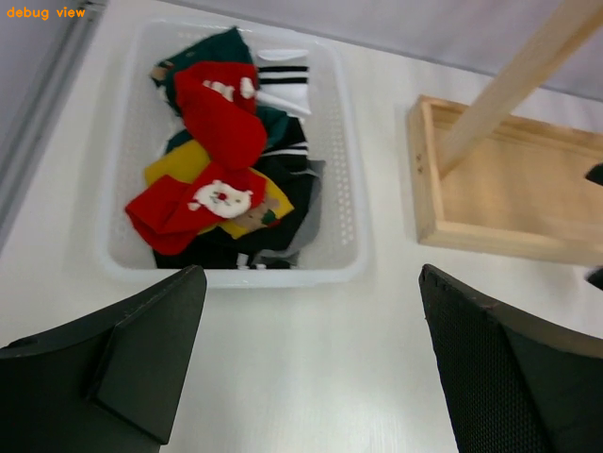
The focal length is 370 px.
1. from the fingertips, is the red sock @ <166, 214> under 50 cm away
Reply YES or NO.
YES
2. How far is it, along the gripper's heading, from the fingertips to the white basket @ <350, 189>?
about 21.7 cm
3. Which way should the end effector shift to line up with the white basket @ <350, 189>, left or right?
right
